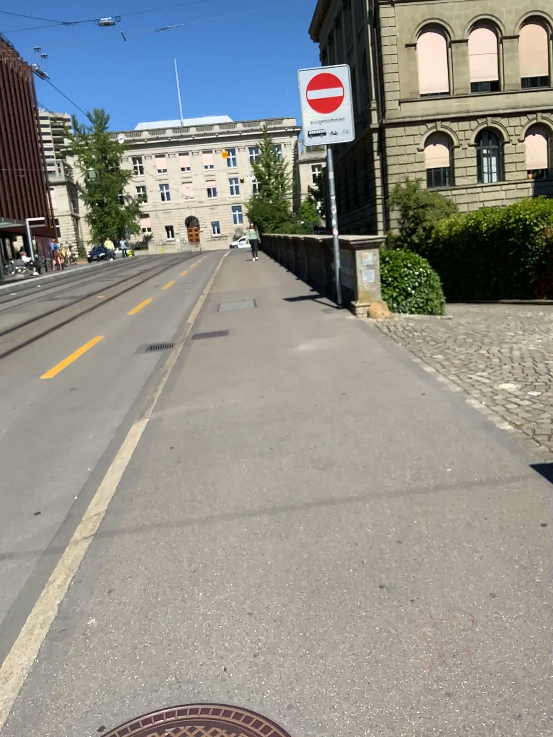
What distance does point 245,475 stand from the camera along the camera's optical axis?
3525 mm

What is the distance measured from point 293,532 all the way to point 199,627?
0.71m

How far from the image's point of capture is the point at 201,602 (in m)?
2.38

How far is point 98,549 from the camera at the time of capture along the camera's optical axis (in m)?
2.87

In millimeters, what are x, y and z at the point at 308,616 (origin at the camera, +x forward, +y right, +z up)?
(2211, 109, -895)

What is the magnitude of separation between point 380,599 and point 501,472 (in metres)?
1.30

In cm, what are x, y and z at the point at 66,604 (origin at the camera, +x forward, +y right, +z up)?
(249, -85, -96)

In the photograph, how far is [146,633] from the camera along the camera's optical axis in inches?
87.8

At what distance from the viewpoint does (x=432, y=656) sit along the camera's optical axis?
6.35ft

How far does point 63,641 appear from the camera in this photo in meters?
2.25

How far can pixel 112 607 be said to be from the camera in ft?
7.91

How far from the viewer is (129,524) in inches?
121

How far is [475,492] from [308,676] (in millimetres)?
1461

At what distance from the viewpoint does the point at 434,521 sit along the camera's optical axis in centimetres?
277

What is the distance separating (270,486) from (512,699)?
5.76 feet

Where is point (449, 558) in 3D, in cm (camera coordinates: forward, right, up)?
(246, 68, -77)
